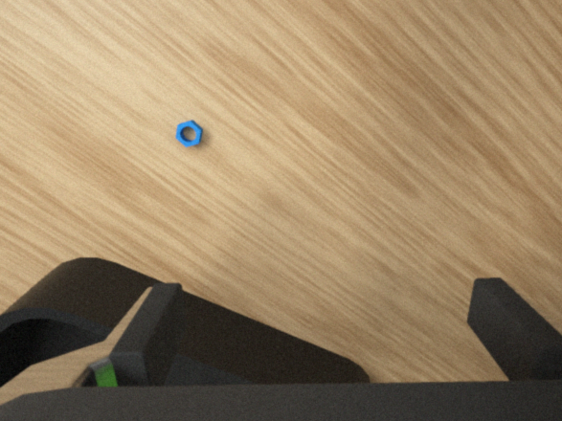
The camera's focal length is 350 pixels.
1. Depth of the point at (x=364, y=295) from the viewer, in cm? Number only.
24.2
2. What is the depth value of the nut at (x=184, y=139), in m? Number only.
0.199
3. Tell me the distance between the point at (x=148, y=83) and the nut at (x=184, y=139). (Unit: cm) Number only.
3.4
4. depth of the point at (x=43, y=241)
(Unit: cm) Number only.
22.7
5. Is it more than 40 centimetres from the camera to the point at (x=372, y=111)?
No
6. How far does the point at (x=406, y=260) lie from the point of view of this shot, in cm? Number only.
23.2
